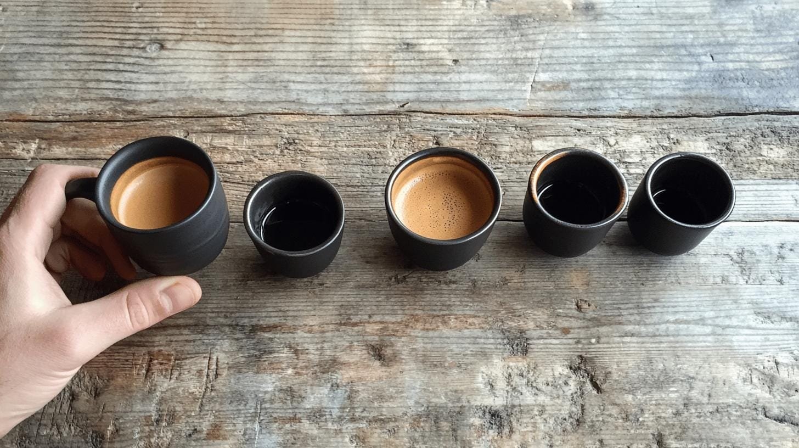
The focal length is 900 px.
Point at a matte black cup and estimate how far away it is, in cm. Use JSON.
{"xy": [169, 239], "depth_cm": 43.2}
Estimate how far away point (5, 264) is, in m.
0.43
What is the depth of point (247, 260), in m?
0.50
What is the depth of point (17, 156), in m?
0.52
